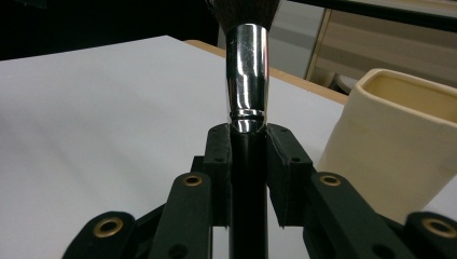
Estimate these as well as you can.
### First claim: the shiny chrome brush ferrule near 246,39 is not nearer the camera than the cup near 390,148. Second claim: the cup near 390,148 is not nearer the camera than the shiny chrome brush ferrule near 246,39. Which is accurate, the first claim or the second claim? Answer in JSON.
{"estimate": "the second claim"}

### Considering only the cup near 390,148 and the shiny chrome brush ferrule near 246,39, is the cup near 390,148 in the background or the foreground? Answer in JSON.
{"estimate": "the background"}

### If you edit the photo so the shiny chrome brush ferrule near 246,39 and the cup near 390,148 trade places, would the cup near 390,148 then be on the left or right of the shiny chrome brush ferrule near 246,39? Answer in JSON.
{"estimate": "left"}

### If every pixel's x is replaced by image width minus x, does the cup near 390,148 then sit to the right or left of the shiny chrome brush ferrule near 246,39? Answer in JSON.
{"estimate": "left"}

